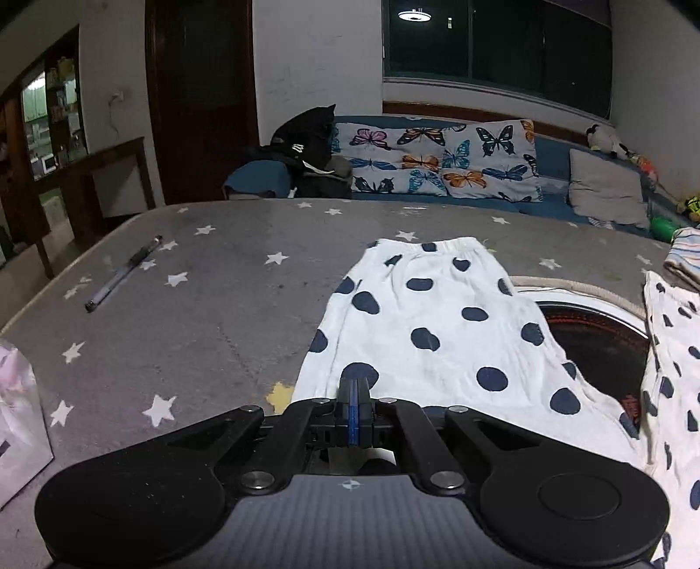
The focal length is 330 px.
**Question:** how far is it the grey star-print table at (197, 316) to the pen at (124, 273)
Report lengths in meters.
**Answer:** About 0.15 m.

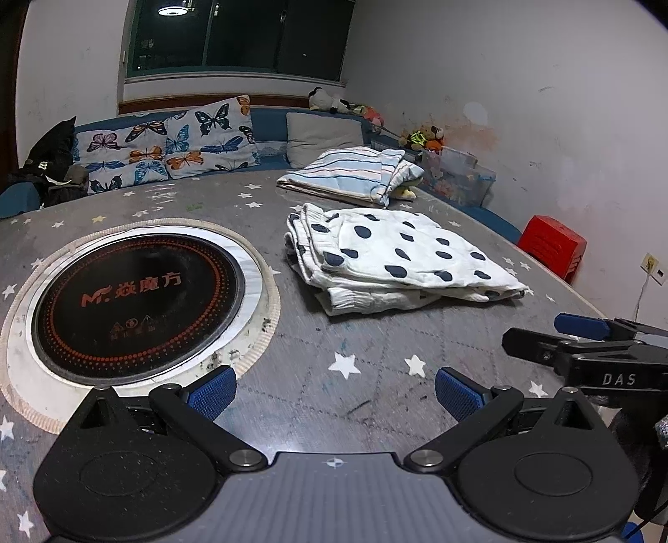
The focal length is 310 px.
**Question:** how far is it the star-patterned table at (375, 359) to the round cooktop at (138, 292)
Report lengths in meters.
**Answer:** About 0.23 m.

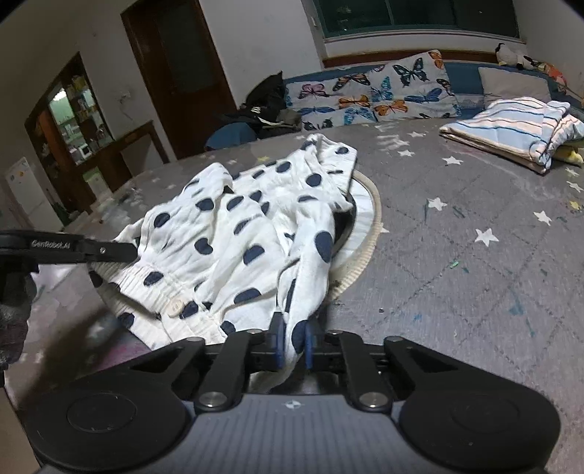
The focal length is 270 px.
**Question:** how far is it point (177, 179) to point (99, 127)
Report lengths in meters.
**Answer:** About 3.07 m.

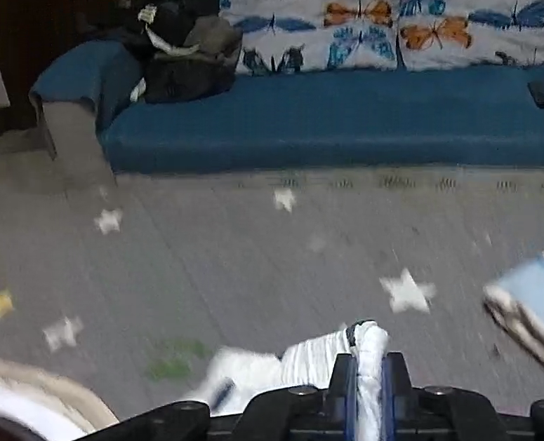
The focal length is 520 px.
**Question:** how far is it the blue sofa at (366, 120) to point (246, 29)
Report lengths in meters.
**Answer:** About 0.61 m.

